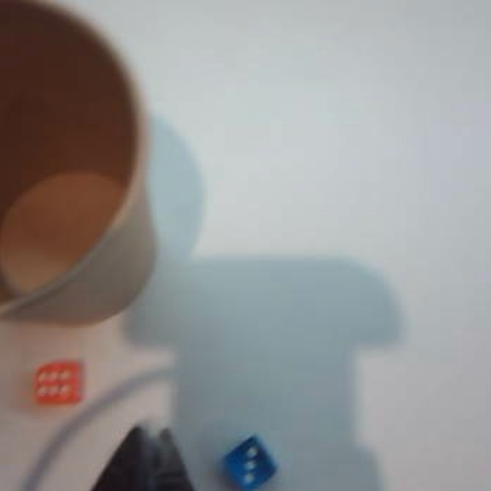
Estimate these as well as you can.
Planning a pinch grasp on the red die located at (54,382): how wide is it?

Around 1.4 centimetres

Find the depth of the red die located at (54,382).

Around 19.2 centimetres

